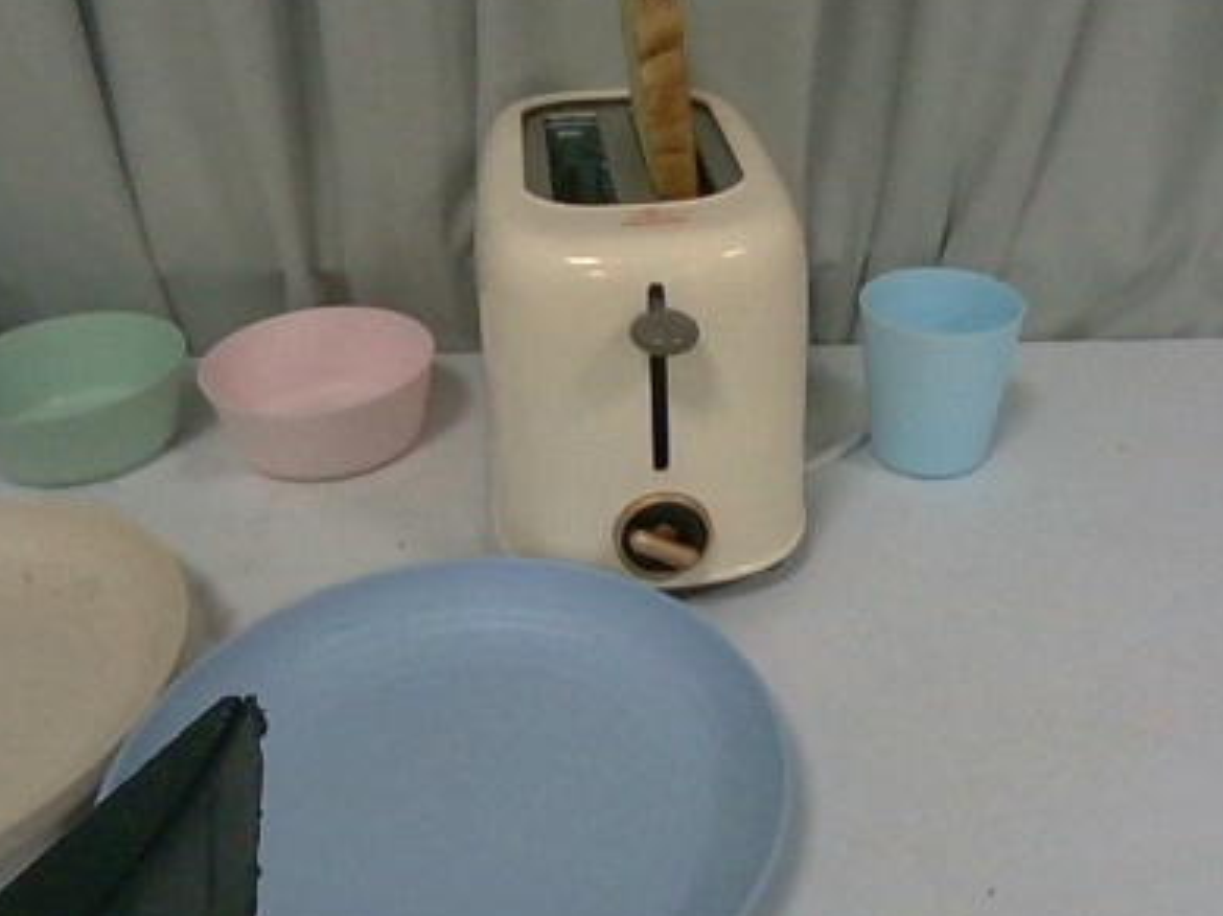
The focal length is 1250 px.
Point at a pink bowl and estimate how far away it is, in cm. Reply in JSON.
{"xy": [346, 359], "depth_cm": 68.2}
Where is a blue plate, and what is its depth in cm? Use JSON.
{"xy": [528, 823], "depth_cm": 42.0}
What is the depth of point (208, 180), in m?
0.658
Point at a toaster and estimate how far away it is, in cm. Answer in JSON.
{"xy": [644, 321], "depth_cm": 45.1}
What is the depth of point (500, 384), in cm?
49.8
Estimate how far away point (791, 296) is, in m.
0.485
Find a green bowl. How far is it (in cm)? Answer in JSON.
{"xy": [26, 384], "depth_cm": 66.5}
